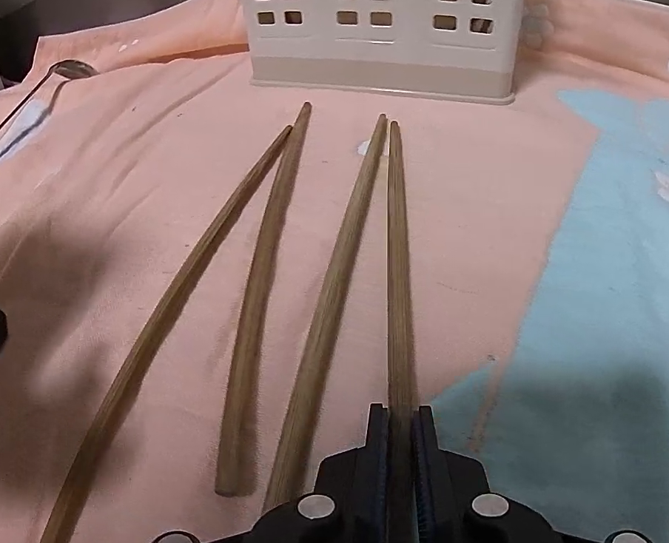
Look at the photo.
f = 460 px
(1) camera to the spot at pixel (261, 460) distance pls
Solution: 121 mm
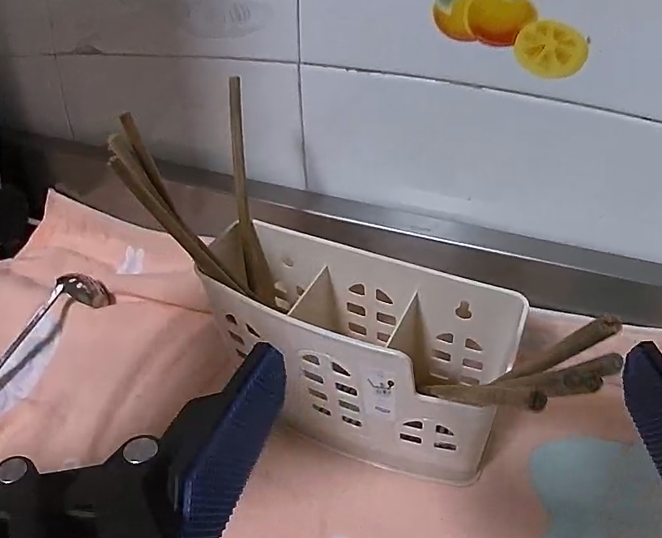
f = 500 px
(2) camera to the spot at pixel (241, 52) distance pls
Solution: 356 mm
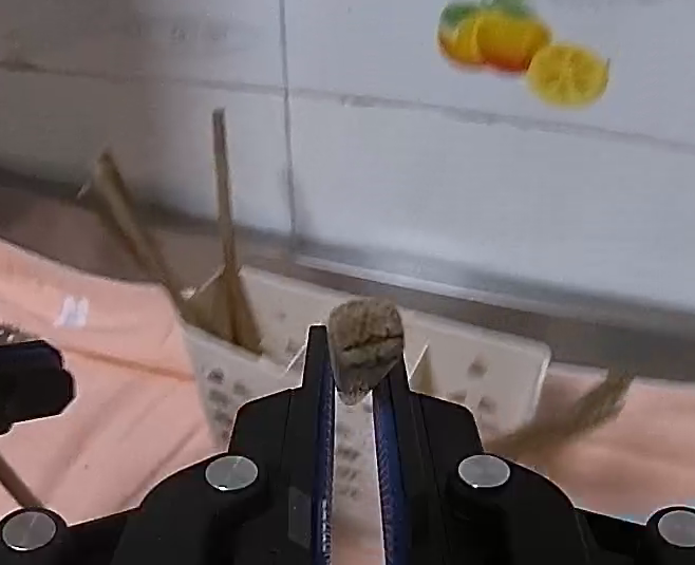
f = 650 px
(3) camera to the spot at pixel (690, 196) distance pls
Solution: 343 mm
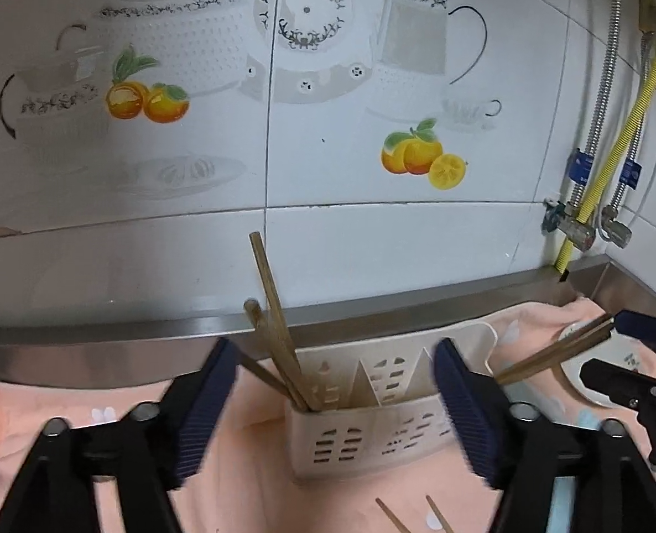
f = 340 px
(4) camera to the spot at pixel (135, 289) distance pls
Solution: 278 mm
